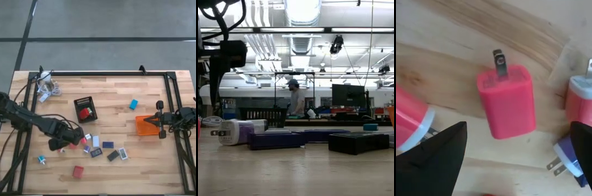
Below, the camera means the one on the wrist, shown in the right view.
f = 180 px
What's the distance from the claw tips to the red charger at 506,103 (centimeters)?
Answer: 1.7 cm
